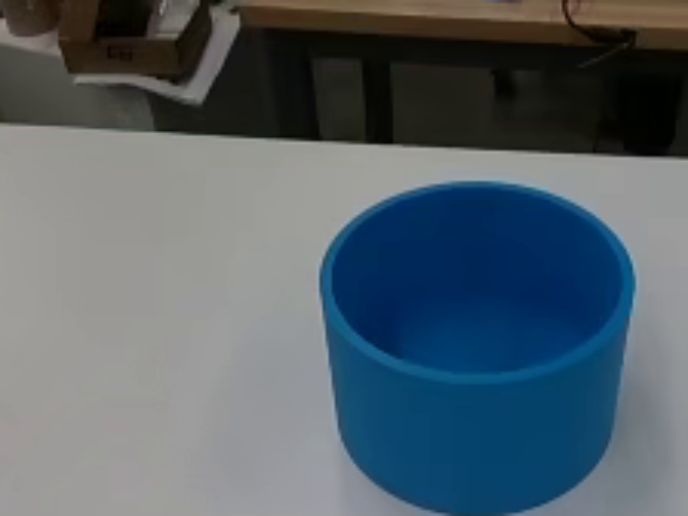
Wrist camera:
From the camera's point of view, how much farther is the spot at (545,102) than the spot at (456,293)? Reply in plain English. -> The offset in depth of the spot at (545,102) relative to the spot at (456,293) is 1717 millimetres.
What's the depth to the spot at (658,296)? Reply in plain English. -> Along the camera's viewing axis, the spot at (658,296) is 614 millimetres out.
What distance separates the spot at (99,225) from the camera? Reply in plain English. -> The spot at (99,225) lies at roughly 727 millimetres from the camera.
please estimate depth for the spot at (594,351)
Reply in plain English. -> The depth of the spot at (594,351) is 445 millimetres.
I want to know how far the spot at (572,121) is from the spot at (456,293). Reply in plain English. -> The straight-line distance between the spot at (572,121) and the spot at (456,293) is 1743 millimetres.
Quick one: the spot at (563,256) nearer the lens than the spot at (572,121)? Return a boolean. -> true
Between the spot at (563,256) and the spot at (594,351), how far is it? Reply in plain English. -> The 3D distance between the spot at (594,351) and the spot at (563,256) comes to 106 millimetres.
